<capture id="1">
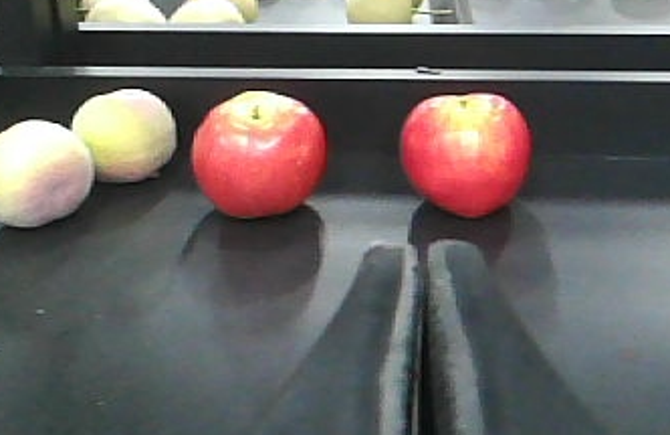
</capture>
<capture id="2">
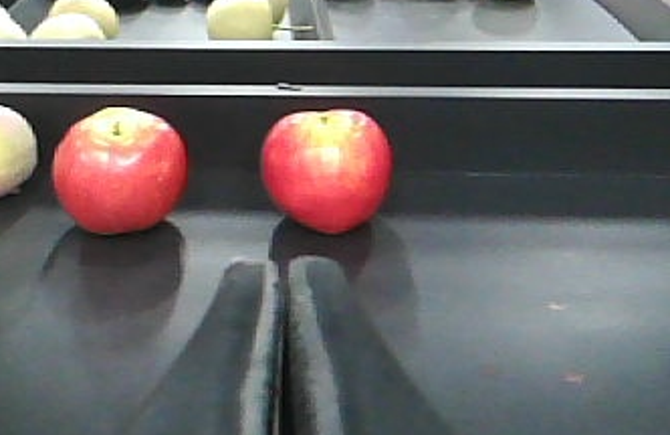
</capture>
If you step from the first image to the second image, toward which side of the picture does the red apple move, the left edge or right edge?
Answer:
left edge
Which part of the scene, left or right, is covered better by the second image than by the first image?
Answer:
right
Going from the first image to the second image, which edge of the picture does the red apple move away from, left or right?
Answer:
right
